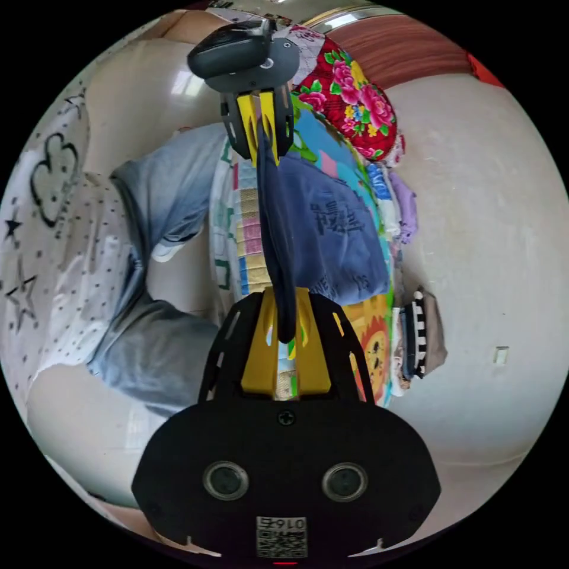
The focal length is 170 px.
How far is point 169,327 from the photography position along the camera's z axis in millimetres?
265

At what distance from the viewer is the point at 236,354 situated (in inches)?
2.77

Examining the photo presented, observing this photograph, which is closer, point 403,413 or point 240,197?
point 240,197

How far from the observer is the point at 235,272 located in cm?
34.7

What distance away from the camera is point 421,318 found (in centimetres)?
60.7

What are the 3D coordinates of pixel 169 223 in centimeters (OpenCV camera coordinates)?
(-31.4, -17.6, 36.2)

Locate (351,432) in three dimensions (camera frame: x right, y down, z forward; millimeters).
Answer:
(21, 46, 39)

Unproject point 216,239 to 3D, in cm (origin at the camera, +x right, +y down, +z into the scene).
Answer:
(-19.2, -13.5, 41.9)

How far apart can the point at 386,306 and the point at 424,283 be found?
1.642 feet

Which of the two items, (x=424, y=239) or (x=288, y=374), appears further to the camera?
(x=424, y=239)

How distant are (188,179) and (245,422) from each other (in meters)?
0.485

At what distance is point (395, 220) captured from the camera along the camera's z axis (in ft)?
2.232

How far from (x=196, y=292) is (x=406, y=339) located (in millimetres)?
1011

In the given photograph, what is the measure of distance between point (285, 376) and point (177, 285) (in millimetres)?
625

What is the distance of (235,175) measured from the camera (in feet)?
1.064

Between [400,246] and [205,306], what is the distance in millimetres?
1211

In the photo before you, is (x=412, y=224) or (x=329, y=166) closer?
(x=329, y=166)

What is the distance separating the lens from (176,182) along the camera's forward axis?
12.01 inches

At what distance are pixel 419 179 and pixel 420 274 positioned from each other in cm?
63.5

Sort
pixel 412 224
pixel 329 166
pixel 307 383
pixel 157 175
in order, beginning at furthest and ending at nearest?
1. pixel 412 224
2. pixel 329 166
3. pixel 157 175
4. pixel 307 383

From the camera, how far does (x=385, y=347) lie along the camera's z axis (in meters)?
0.623

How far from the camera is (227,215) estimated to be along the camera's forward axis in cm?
37.7

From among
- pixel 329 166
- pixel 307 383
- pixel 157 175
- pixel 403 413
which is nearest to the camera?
pixel 307 383
